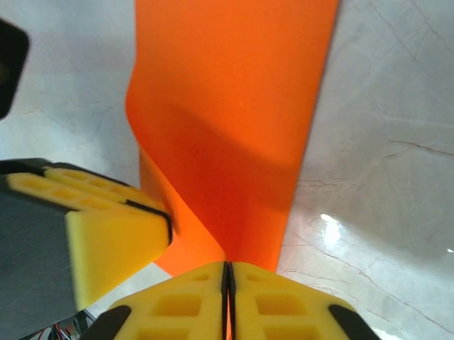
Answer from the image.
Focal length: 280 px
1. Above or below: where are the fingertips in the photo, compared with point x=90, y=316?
Above.
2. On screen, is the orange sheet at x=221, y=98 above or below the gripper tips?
Above.
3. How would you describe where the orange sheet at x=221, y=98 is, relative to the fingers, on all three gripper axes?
Left: 3 mm, then up: 48 mm, then forward: 52 mm.
